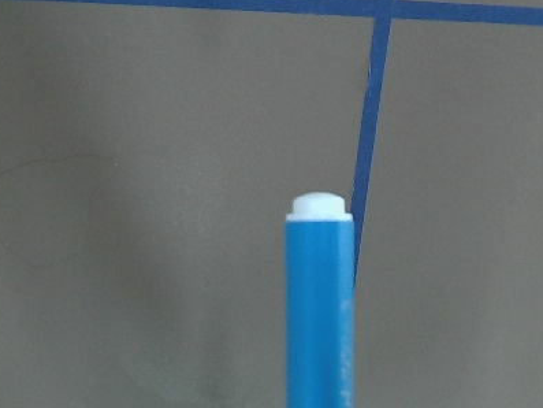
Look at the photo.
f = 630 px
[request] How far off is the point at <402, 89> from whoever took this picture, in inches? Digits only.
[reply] 15.3
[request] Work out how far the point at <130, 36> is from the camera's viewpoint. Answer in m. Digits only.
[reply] 0.353
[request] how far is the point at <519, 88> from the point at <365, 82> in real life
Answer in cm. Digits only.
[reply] 9.9
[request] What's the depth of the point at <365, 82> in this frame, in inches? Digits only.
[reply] 15.0
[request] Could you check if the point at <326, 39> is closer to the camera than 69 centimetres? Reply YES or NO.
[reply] YES
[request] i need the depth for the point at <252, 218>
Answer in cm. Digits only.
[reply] 40.3
